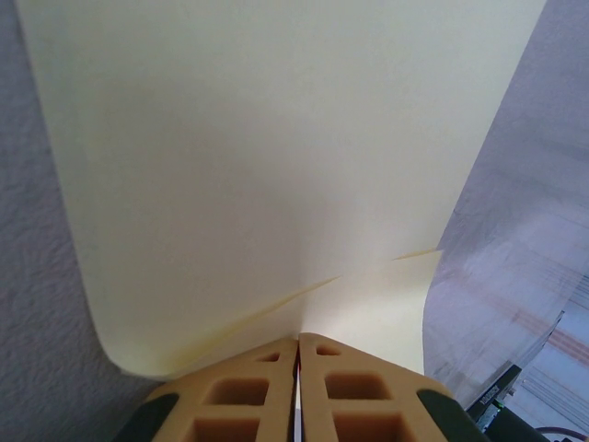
- Which would the camera see as farther away: the surface at (x=461, y=272) or the surface at (x=439, y=17)?
A. the surface at (x=461, y=272)
B. the surface at (x=439, y=17)
- A
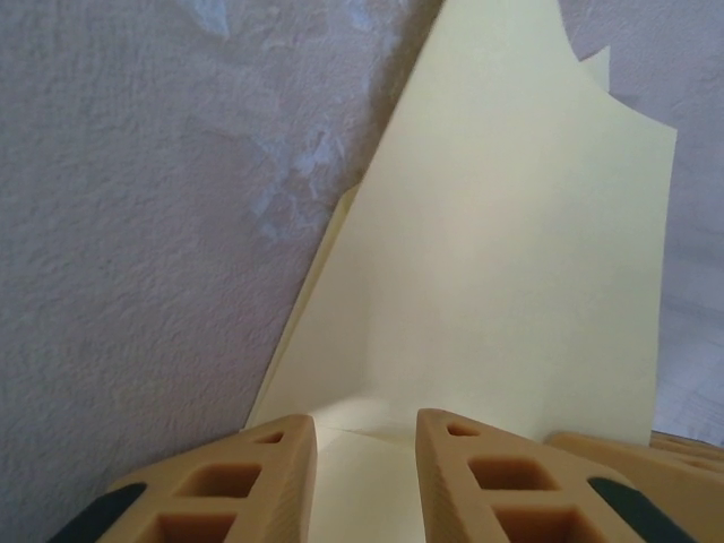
- Which would the camera see as farther away: the surface at (x=420, y=330) or the surface at (x=413, y=49)?
A. the surface at (x=420, y=330)
B. the surface at (x=413, y=49)
- A
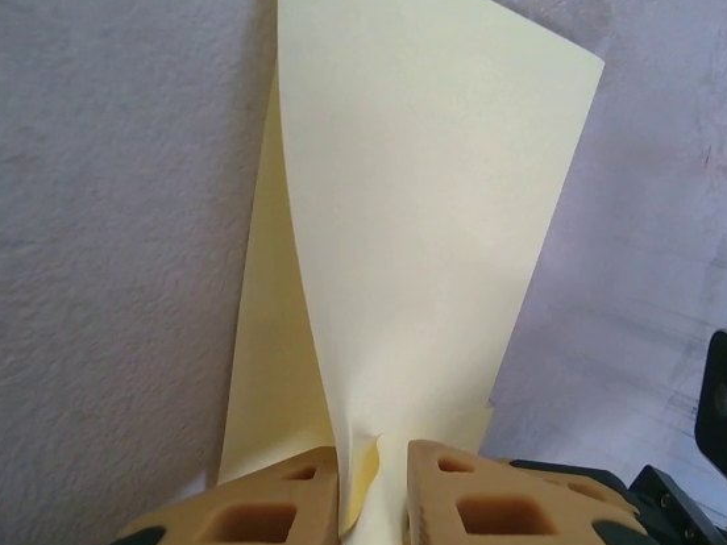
- Which would the camera see as farther away: the surface at (x=518, y=404) or the surface at (x=502, y=540)?
A. the surface at (x=502, y=540)
B. the surface at (x=518, y=404)
- B
